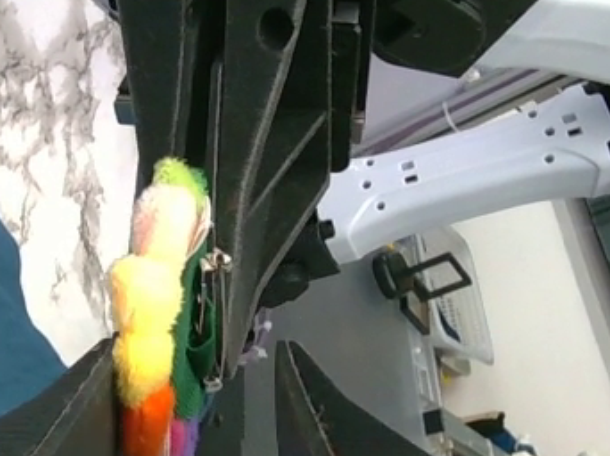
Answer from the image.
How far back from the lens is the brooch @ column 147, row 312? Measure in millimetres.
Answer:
125 mm
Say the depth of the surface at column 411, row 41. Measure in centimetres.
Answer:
28.7 cm
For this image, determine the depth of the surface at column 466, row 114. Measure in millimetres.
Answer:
805 mm
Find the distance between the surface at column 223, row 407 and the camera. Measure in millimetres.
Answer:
561 mm
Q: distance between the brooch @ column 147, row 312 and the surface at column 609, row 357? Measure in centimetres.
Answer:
239.5 cm
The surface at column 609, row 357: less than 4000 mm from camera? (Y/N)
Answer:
Y
